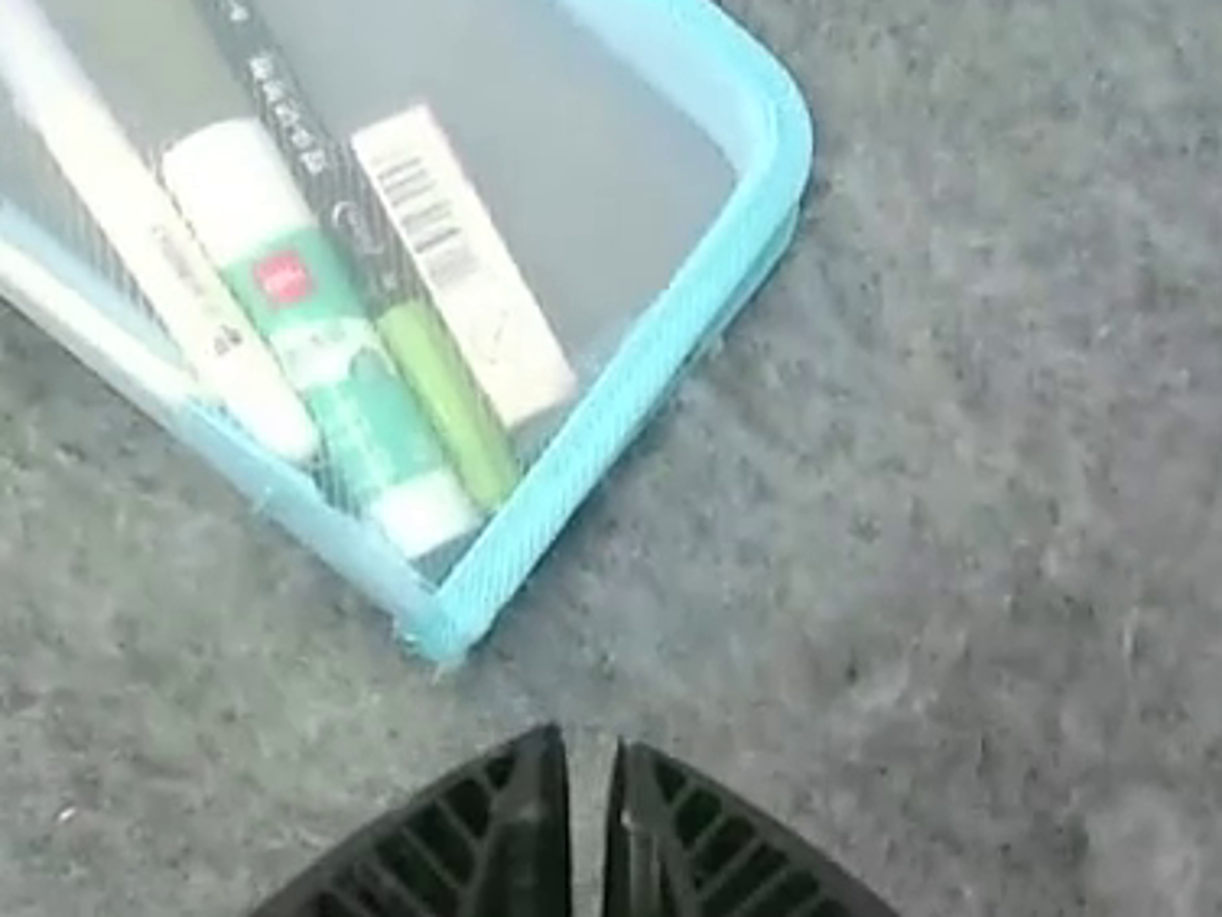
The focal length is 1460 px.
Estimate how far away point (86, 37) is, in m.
0.266
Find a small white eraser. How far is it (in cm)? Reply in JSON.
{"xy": [459, 258], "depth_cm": 27.6}
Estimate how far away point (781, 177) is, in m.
0.287
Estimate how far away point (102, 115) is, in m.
0.265
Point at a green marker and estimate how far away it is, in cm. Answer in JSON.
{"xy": [245, 47], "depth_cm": 27.3}
